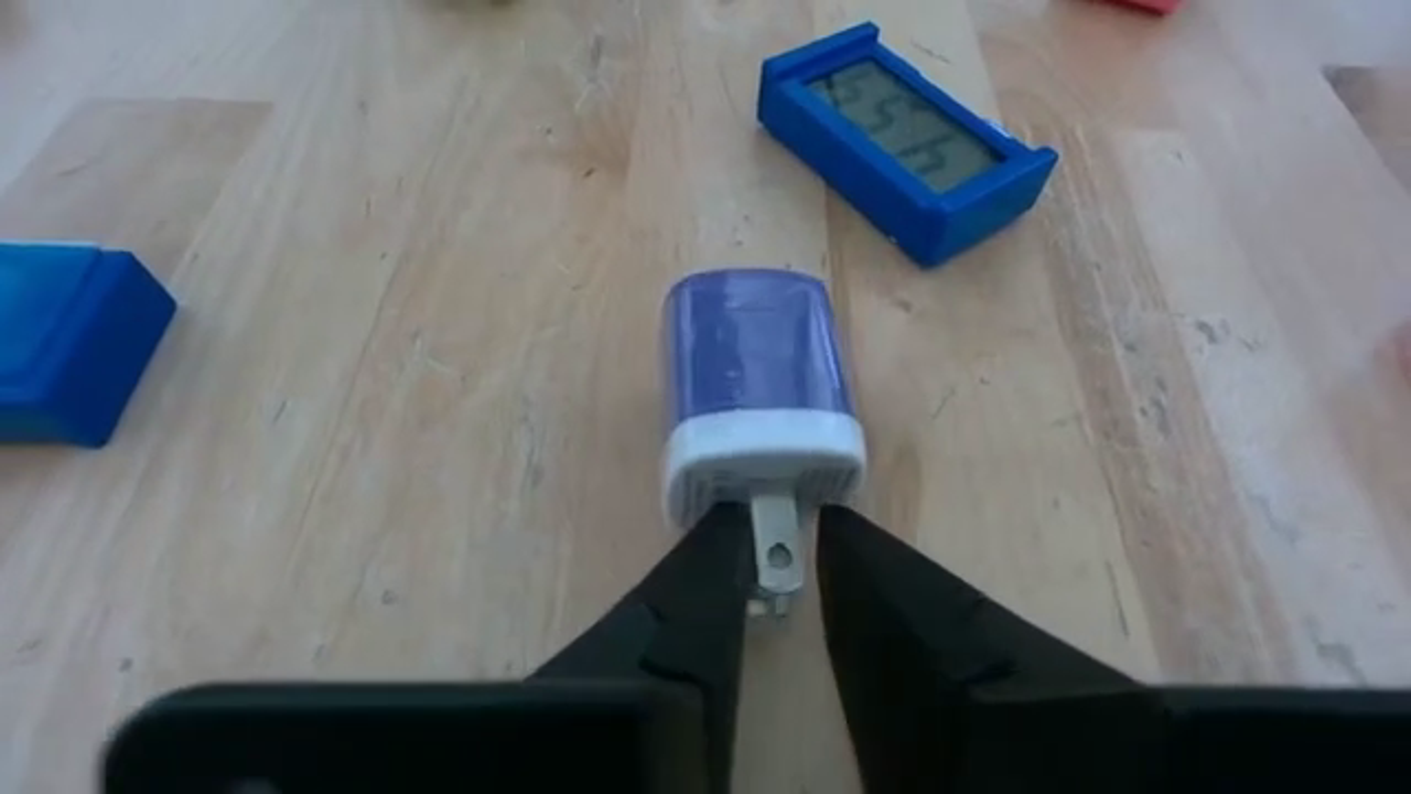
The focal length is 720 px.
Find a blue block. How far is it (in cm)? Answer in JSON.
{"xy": [84, 305], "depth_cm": 12.5}
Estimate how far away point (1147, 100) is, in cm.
18.8
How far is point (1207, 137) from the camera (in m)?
0.180
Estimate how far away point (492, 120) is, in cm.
17.8
